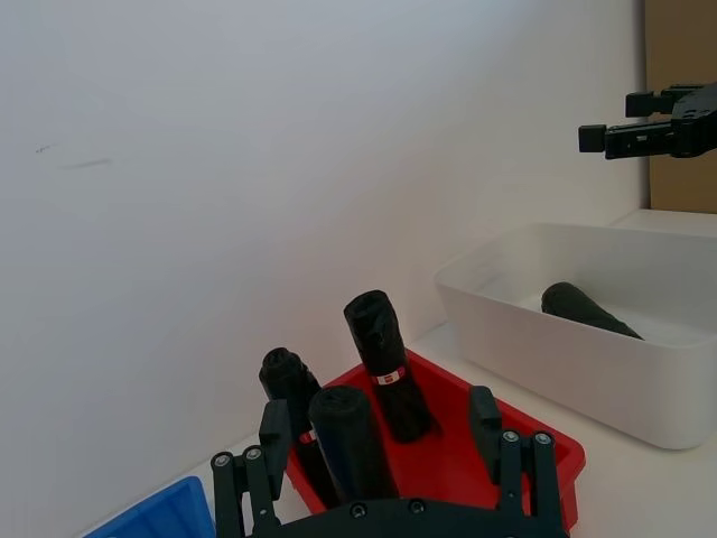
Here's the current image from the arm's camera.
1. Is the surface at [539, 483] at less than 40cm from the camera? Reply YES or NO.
YES
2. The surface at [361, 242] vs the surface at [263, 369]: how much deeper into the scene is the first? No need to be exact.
21cm
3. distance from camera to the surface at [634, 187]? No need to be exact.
84cm
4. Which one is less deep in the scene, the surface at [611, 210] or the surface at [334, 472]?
the surface at [334, 472]
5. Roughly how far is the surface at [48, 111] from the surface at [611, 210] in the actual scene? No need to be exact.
86cm
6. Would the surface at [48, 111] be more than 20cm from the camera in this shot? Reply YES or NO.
YES
